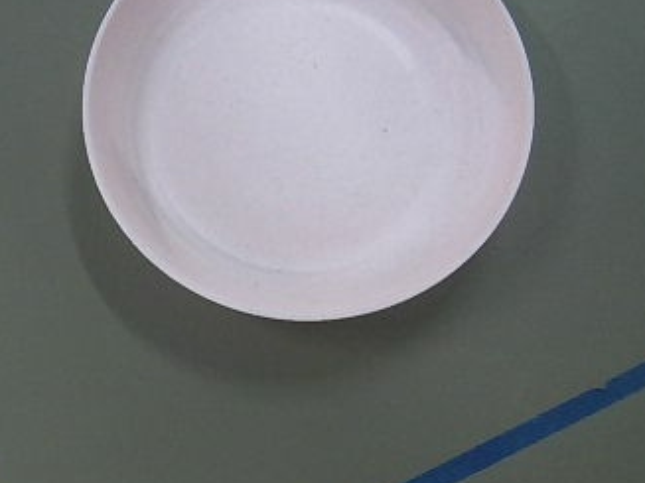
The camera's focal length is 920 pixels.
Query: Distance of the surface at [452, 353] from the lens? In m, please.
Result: About 0.422 meters.
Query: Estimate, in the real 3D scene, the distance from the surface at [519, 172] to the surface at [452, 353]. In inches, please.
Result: About 3.4 inches.
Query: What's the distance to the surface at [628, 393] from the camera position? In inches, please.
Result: About 16.7 inches.
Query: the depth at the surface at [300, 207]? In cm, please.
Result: About 42.9 centimeters.
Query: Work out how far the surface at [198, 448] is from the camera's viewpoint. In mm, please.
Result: About 400 millimeters.
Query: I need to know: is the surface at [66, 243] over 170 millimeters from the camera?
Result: Yes.
